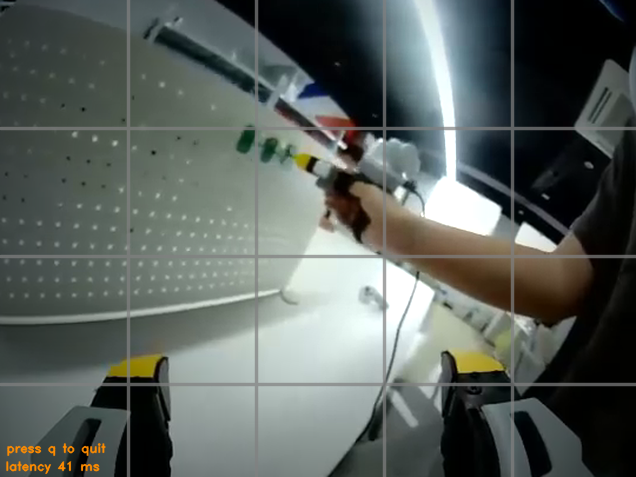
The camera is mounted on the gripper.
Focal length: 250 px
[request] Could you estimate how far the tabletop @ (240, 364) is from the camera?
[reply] ~0.352 m
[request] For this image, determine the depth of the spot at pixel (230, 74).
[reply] ~2.208 m
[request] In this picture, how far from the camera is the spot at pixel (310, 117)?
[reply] ~3.113 m
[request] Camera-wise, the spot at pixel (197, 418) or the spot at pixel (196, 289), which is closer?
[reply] the spot at pixel (197, 418)
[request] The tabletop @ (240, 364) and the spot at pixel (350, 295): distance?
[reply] ~0.585 m
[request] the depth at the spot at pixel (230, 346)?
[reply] ~0.378 m
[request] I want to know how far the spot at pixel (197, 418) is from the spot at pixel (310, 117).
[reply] ~3.440 m
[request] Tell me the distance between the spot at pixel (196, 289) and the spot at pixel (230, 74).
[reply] ~2.721 m
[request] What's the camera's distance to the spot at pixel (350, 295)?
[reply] ~0.886 m
